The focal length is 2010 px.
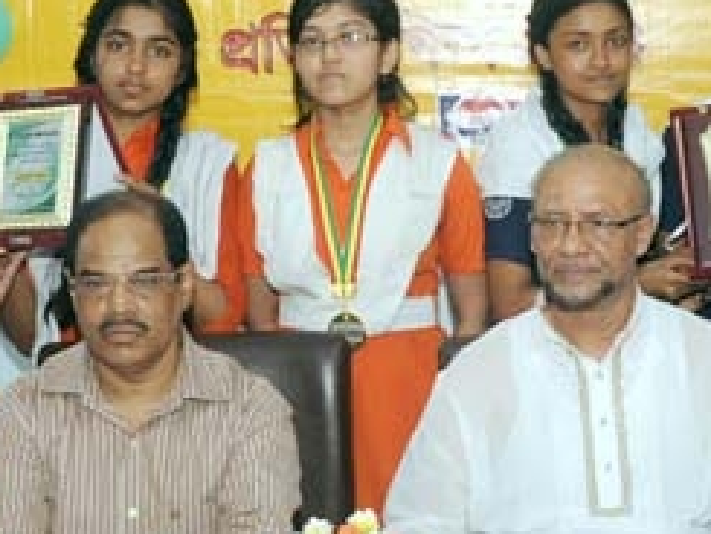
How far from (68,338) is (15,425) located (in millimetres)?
1342

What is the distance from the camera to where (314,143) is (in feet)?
15.0

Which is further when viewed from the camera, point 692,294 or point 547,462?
point 692,294

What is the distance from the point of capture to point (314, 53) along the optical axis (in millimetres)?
4513

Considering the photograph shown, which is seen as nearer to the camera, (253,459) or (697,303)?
(253,459)

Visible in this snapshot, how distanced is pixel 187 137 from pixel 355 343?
738 millimetres

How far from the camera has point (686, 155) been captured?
13.6 ft

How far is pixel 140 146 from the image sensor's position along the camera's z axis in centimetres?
470

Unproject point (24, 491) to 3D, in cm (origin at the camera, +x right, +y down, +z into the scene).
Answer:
(-55, 37, 337)

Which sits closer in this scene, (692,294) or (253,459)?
(253,459)

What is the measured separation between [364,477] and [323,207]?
0.62m

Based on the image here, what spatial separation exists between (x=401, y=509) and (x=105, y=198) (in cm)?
73

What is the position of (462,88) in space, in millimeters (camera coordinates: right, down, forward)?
(291, -481, 5420)

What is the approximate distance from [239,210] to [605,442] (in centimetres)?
157

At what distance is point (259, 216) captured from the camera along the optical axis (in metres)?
4.60

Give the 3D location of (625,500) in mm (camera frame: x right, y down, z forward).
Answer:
(457, 395, 3382)

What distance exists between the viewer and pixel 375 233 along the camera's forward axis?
177 inches

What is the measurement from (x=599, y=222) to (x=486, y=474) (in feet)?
1.55

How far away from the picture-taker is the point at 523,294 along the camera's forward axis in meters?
4.40

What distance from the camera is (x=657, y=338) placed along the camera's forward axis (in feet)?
11.4

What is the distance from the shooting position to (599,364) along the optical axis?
345 centimetres
